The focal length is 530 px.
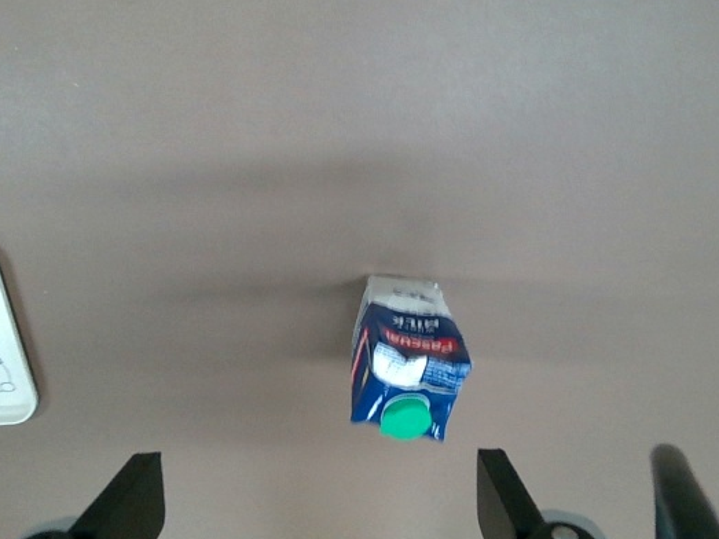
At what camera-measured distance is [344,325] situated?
1.828ft

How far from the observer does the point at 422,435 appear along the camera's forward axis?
1.184 ft

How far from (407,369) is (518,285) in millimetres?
237

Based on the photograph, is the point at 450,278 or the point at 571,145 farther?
the point at 450,278

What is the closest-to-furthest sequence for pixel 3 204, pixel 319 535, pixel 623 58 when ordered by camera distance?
1. pixel 623 58
2. pixel 3 204
3. pixel 319 535

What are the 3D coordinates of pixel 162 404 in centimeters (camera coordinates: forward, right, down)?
(60.0, -22.3, 15.4)

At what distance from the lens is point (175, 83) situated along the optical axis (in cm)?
50.0

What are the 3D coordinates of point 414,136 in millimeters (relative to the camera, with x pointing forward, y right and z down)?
(499, 51, -125)

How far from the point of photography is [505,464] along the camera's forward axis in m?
0.135

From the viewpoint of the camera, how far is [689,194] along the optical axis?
496 millimetres

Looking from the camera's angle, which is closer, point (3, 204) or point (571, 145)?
point (571, 145)

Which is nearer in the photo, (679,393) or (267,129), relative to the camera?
(267,129)

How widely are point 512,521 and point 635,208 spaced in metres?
0.464

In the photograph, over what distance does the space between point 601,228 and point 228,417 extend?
44.0 centimetres

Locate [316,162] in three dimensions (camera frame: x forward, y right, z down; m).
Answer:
(0.512, -0.041, -0.103)

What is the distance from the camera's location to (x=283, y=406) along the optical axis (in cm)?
59.0

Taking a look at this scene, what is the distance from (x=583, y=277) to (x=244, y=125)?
0.362m

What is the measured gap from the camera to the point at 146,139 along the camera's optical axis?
0.517 metres

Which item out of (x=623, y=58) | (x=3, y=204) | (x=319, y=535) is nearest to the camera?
(x=623, y=58)

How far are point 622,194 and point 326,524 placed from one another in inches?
19.25

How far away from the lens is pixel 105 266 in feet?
1.827

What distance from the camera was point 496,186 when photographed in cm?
50.6

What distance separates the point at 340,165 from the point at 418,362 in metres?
0.240
